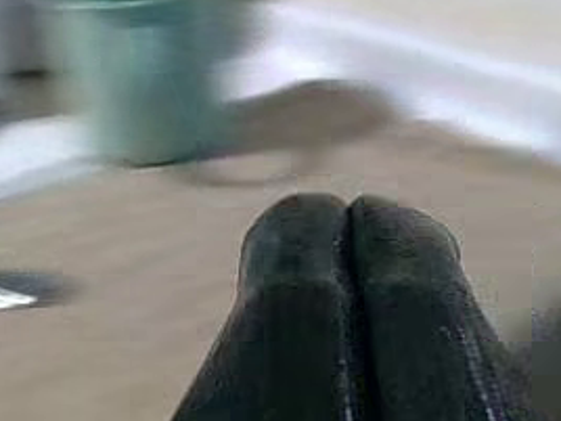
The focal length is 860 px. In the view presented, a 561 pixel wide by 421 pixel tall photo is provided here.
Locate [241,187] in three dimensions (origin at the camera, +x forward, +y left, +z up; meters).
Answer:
(0.381, 0.017, 0.011)

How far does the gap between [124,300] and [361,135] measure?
6.58 inches

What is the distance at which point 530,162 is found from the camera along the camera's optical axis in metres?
0.375

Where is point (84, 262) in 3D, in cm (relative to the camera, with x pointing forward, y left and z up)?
(33.2, 7.6, -2.0)

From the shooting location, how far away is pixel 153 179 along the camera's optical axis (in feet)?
1.312

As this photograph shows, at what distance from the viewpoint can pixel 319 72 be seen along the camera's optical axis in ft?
1.684

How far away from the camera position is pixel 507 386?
66mm

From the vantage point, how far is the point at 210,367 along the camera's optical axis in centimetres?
6.9

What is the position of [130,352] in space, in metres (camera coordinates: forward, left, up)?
(0.276, 0.048, -0.046)

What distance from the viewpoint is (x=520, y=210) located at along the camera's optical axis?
34.0 centimetres

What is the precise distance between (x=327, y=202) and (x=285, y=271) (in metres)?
0.019

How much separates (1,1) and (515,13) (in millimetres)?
282

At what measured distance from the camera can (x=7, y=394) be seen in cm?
26.1

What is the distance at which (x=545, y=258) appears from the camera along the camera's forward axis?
1.004 ft

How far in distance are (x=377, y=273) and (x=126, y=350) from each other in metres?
0.212

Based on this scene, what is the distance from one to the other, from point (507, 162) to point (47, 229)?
0.667 feet

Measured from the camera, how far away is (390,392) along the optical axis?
0.208 feet
